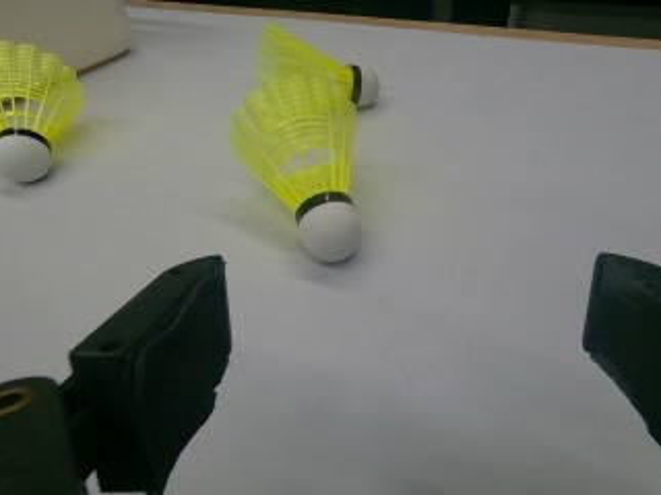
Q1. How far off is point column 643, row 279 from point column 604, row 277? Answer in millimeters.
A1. Measured in 3D, the distance from point column 604, row 277 to point column 643, row 279 is 8 mm.

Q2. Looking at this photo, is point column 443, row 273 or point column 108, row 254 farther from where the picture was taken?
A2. When point column 443, row 273 and point column 108, row 254 are compared by camera distance, the farther is point column 108, row 254.

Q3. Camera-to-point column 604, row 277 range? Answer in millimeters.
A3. The z-distance from the camera to point column 604, row 277 is 83 mm.

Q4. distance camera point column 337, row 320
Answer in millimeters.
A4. From the lens, point column 337, row 320 is about 174 mm away.

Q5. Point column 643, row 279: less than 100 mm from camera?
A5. Yes.

